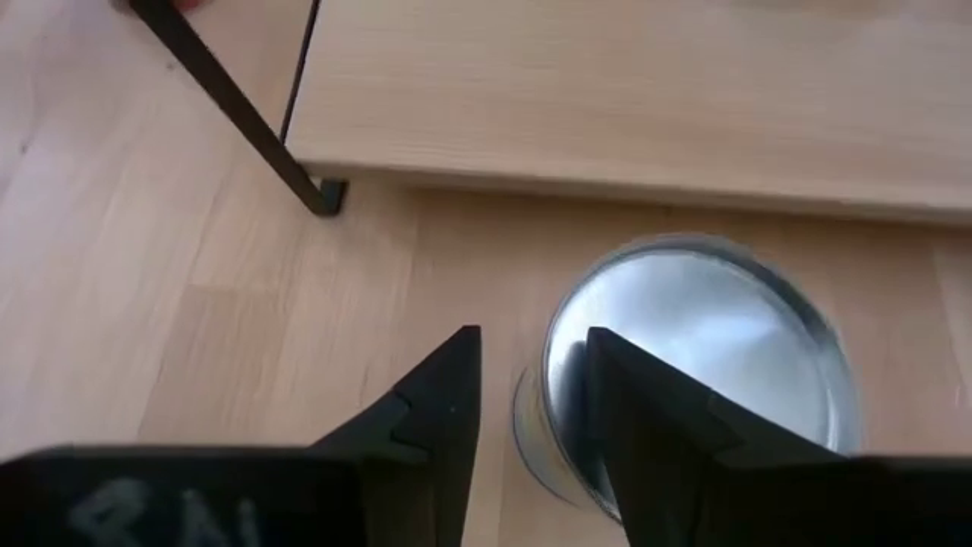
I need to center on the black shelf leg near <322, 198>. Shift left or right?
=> Left
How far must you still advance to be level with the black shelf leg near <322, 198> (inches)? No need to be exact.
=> 4 in
